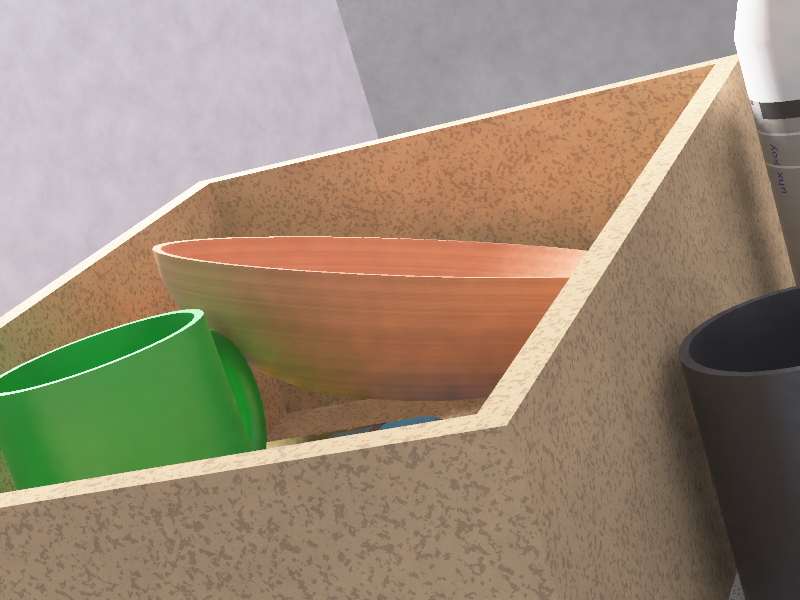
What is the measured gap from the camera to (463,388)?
24.27 inches

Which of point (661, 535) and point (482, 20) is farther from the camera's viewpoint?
point (482, 20)

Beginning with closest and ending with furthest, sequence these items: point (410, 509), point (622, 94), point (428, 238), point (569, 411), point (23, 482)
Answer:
point (410, 509)
point (569, 411)
point (23, 482)
point (622, 94)
point (428, 238)

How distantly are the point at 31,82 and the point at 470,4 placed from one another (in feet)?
8.74

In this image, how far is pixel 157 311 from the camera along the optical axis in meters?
0.75

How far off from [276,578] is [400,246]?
348 mm

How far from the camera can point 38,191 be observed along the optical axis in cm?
360.6

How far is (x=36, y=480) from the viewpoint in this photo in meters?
0.54

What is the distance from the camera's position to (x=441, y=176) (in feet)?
2.54

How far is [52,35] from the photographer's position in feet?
11.95

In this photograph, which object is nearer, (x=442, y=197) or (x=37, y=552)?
(x=37, y=552)

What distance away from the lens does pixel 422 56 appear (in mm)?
1096

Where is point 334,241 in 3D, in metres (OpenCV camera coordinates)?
(-0.028, -0.025, 0.751)

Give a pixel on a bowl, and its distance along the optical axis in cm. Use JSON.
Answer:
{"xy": [371, 312], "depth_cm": 57.8}

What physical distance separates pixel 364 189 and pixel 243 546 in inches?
15.11

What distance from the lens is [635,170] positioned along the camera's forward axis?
2.445ft

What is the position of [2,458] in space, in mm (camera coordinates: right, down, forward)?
(-143, 57, 631)

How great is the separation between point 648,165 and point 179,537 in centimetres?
23.2
